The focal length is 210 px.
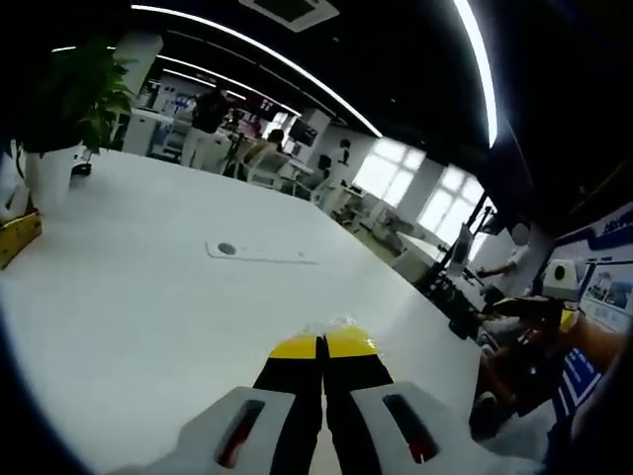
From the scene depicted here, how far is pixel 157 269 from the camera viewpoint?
25.3 cm

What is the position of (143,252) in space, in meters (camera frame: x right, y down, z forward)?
(-0.296, 0.025, 0.257)

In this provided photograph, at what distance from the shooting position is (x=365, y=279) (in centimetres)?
62.7

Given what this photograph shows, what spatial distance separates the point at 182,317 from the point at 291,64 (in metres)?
4.40

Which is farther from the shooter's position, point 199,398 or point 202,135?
point 202,135

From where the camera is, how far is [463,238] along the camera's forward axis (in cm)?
81.5

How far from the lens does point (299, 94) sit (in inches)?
213.04

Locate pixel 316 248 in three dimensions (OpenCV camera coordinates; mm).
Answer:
(-15, 35, 654)

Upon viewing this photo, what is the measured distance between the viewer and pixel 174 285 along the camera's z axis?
0.826 feet

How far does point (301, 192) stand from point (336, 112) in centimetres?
398.0

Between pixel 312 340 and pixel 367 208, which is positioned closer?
pixel 312 340

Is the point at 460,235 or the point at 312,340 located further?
the point at 460,235

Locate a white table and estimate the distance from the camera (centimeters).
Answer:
[148,307], 19.2 centimeters

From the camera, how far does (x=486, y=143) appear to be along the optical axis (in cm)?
268.4

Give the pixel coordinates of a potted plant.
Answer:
(69, 109)

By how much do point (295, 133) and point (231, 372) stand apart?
3.74 meters

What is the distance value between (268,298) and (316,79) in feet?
14.67

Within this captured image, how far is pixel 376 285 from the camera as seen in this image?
2.060 feet

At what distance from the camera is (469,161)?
12.249 feet
